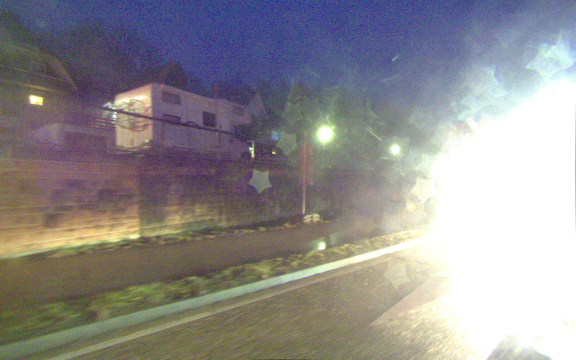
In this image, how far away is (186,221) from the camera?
813 cm

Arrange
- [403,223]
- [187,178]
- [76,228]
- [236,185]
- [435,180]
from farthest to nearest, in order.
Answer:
[435,180]
[236,185]
[403,223]
[187,178]
[76,228]

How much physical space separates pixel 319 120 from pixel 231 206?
63.8 meters

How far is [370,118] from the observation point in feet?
109

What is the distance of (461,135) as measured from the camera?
2062cm

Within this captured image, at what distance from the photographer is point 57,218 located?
552 centimetres

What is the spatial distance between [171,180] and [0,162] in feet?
11.2

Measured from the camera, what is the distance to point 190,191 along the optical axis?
8310 millimetres

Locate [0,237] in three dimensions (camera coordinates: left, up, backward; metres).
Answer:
(4.63, -0.96, -4.86)

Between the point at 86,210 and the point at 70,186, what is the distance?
545mm

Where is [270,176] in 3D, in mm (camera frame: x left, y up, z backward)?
(534, 3, -11897)

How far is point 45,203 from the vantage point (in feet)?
17.8

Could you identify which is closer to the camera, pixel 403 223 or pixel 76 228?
pixel 76 228

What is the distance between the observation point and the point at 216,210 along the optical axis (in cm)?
911

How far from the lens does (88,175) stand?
6.11 meters

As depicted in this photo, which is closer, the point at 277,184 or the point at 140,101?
the point at 140,101

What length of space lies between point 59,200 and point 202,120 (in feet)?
22.3

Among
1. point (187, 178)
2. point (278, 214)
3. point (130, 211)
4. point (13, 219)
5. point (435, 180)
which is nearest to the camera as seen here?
point (13, 219)

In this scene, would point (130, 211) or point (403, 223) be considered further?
point (403, 223)

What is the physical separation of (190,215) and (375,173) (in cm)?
1990

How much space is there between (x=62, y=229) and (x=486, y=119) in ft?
75.0

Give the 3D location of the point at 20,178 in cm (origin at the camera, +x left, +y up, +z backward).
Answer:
(453, -3, -512)

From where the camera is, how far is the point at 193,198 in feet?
27.5
